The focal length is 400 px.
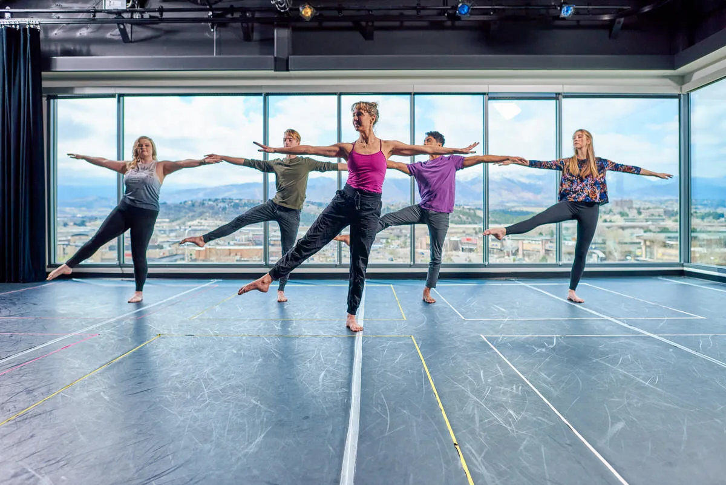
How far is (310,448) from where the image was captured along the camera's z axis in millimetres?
1426

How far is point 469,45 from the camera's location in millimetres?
6043

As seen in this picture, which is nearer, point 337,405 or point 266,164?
point 337,405

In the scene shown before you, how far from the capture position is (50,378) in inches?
83.2

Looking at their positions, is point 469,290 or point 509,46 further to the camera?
point 509,46

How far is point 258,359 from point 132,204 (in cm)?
261

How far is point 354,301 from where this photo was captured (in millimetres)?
3080

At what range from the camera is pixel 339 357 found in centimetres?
243

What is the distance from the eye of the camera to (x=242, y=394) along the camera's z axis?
1.90 metres

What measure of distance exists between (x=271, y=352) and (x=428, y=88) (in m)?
5.07

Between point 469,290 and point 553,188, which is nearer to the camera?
point 469,290

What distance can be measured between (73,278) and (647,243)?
9.06 metres

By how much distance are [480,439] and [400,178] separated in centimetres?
512

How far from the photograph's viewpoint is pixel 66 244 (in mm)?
6531

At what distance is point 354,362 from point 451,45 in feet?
17.7

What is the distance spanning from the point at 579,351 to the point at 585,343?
0.24 metres

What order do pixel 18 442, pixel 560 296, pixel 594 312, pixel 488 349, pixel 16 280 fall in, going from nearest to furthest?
pixel 18 442 → pixel 488 349 → pixel 594 312 → pixel 560 296 → pixel 16 280

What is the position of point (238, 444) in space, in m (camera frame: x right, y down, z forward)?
(-0.45, 0.73, 1.45)

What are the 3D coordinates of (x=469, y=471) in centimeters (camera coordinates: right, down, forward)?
(34, 74, 129)

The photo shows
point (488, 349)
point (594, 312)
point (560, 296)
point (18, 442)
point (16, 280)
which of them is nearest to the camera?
point (18, 442)

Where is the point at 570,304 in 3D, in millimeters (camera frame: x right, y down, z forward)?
(2117, 629, 4098)

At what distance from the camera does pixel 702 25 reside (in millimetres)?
5676

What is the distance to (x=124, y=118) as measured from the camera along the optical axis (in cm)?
643
